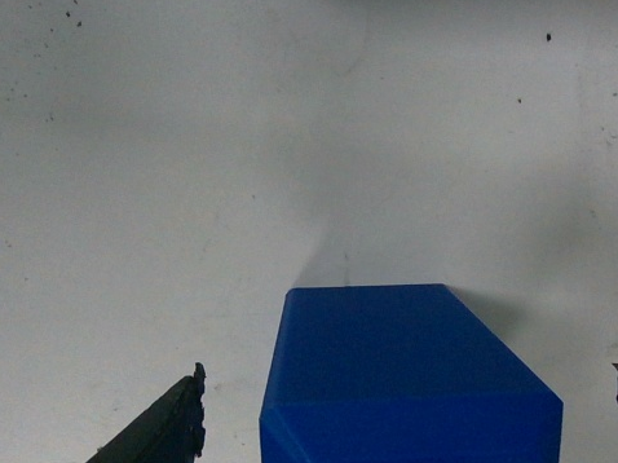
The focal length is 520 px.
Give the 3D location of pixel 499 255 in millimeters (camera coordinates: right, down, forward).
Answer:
(53, 7, 141)

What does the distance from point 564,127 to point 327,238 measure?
0.071 m

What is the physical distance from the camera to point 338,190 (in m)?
0.139

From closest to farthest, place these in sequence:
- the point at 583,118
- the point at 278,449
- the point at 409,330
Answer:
1. the point at 278,449
2. the point at 409,330
3. the point at 583,118

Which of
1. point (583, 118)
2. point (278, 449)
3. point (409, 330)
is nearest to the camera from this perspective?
point (278, 449)

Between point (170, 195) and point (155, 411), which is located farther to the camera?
point (170, 195)

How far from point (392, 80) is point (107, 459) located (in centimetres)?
10.7

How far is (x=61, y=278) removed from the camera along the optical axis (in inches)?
5.65

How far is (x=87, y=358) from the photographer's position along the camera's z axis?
146mm

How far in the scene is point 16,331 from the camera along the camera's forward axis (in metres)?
0.146

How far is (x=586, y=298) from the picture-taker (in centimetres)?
14.2

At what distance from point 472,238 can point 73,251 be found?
10.8 centimetres

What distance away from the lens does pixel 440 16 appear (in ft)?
0.437

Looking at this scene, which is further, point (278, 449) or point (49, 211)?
point (49, 211)

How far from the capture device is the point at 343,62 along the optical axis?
0.443 ft

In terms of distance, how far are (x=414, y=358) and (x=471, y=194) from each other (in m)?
0.063

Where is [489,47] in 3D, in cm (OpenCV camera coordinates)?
(4.7, -4.8, 13.4)

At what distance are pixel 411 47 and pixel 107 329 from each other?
0.111 m

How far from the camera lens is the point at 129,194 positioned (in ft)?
0.460

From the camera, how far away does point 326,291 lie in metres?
0.138

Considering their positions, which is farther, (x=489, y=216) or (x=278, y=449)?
(x=489, y=216)

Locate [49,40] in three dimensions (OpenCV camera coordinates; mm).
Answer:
(-64, -47, 136)
